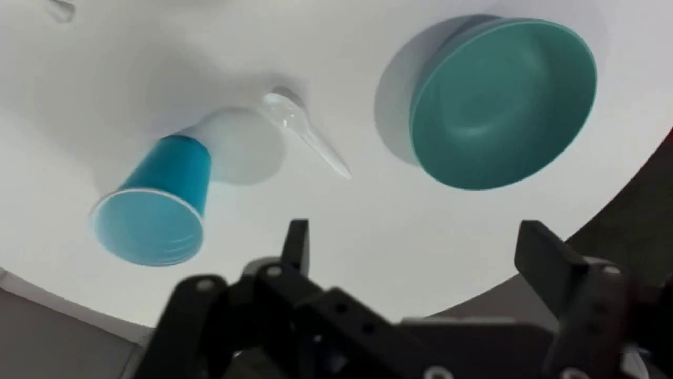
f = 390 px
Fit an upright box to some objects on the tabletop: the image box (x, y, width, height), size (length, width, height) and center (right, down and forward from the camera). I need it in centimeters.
blue cup: [91, 135, 120, 131], [8.3, 7.4, 12.8], [-16.1, -0.4, 37.2] cm
teal bowl: [410, 18, 187, 172], [16.3, 15.9, 5.4], [15.5, -8.5, 38.3] cm

